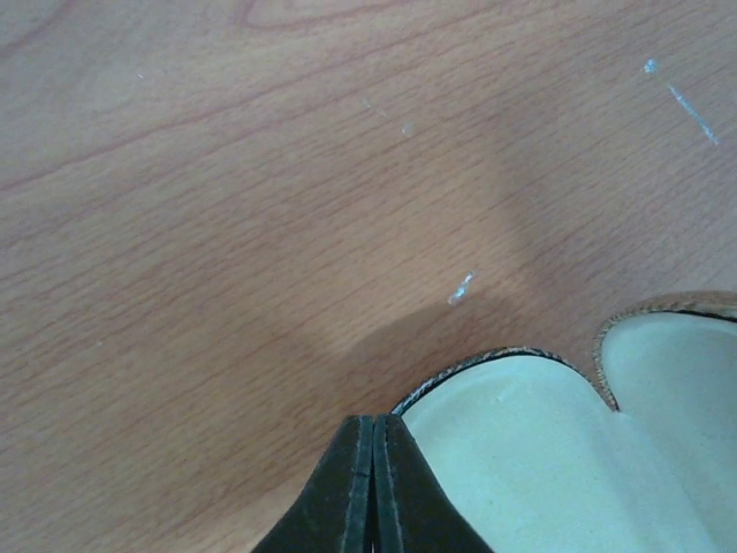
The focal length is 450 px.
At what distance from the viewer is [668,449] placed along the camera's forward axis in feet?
0.39

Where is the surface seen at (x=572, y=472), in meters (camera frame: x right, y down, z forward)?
(0.054, 0.050, 0.115)

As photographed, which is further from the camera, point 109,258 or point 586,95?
point 586,95

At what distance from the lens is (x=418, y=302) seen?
0.380 ft

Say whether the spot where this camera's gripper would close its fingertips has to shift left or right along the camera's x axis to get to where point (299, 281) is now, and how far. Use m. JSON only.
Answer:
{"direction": "left", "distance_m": 0.017}

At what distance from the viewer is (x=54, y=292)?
0.333 ft

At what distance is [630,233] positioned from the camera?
12.8 centimetres

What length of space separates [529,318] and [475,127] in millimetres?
54

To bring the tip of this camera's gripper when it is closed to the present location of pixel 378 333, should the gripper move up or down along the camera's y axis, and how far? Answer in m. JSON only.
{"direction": "up", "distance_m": 0.021}

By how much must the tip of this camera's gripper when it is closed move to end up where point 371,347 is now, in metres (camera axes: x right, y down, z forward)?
(0.000, -0.017, 0.018)

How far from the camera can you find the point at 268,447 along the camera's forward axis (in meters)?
0.11

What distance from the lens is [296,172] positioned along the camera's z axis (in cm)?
11.3

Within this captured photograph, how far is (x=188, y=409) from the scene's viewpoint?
105mm

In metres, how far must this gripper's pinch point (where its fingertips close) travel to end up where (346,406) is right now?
0.02

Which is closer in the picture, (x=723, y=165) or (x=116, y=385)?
(x=116, y=385)

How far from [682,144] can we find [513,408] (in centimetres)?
9.4

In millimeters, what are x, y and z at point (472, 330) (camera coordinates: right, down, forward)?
(28, 14, 118)

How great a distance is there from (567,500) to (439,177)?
3.52 inches

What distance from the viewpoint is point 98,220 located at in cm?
10.4

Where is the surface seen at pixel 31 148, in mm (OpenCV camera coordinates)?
(-77, -30, 103)

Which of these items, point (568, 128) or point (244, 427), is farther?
point (568, 128)

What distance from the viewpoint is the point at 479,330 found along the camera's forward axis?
0.387ft

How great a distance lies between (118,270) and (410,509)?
0.09m

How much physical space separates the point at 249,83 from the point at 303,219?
1.45 inches

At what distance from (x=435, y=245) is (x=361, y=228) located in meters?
0.02
